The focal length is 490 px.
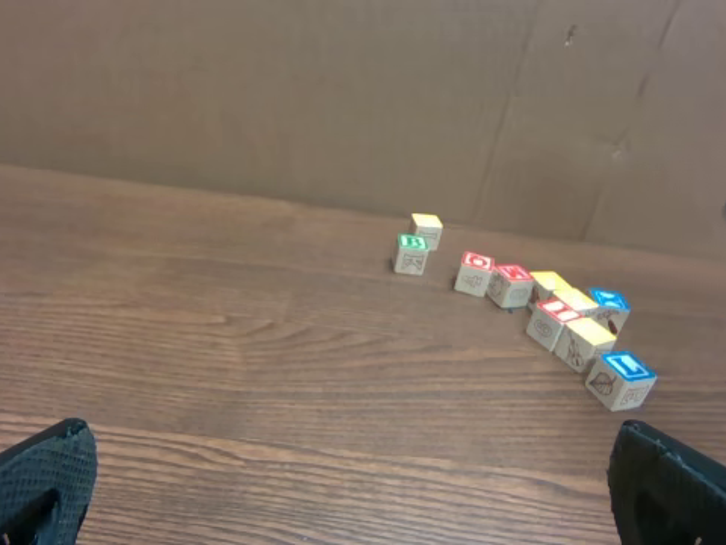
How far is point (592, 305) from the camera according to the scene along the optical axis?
17.40 inches

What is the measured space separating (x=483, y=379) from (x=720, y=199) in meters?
0.456

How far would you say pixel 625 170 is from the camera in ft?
1.965

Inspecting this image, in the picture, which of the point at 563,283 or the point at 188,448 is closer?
the point at 188,448

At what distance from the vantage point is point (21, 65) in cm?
54.6

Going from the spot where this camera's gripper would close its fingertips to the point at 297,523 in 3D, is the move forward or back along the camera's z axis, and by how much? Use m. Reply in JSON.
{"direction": "forward", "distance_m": 0.159}

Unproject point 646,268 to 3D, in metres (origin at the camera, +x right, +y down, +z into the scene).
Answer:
(0.343, -0.004, 0.603)

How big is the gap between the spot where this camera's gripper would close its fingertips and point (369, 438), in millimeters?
227

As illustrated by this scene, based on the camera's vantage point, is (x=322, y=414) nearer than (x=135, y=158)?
Yes

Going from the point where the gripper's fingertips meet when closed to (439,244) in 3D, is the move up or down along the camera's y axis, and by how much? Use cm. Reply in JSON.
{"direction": "up", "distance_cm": 6.6}

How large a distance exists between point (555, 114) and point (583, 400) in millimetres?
341

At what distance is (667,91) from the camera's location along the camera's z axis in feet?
1.812

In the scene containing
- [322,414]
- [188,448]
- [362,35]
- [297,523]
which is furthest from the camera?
[362,35]

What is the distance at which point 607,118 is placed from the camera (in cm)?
56.8

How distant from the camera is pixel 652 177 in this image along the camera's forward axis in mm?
603

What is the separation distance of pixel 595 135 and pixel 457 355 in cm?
34.6

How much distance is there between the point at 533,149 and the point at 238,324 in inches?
15.98

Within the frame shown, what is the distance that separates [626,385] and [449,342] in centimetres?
13.1

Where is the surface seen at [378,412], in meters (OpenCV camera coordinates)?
(0.010, 0.094, 0.331)

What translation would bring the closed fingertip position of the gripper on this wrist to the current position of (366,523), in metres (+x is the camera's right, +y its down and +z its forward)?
(0.006, 0.099, 0.166)

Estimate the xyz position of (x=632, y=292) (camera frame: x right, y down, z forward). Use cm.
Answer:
(29.3, 2.2, 54.2)

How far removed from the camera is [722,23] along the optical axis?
1.703 ft

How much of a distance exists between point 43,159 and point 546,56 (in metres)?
0.615

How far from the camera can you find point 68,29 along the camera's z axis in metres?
0.526

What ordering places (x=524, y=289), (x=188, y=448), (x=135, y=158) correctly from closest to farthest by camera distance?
(x=188, y=448), (x=524, y=289), (x=135, y=158)

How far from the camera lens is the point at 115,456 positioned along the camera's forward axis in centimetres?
26.9
